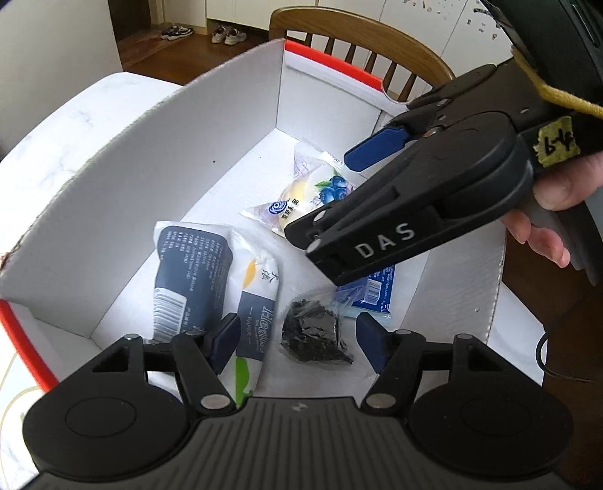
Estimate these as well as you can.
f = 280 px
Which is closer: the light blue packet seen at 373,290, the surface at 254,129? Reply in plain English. The nearer one is the light blue packet seen at 373,290.
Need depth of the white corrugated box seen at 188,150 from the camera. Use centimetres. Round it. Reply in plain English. 19 centimetres from the camera.
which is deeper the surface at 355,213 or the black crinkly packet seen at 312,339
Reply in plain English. The black crinkly packet seen at 312,339.
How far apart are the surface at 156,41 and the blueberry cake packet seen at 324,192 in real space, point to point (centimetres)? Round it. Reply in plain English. It comes to 265 centimetres.
